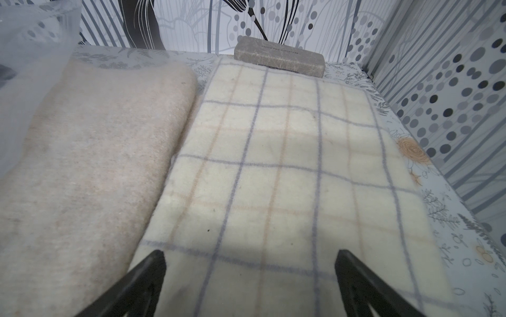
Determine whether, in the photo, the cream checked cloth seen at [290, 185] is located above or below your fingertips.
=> above
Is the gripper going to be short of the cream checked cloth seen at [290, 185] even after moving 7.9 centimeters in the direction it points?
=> no
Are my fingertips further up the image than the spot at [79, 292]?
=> yes
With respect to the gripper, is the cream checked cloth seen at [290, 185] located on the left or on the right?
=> right
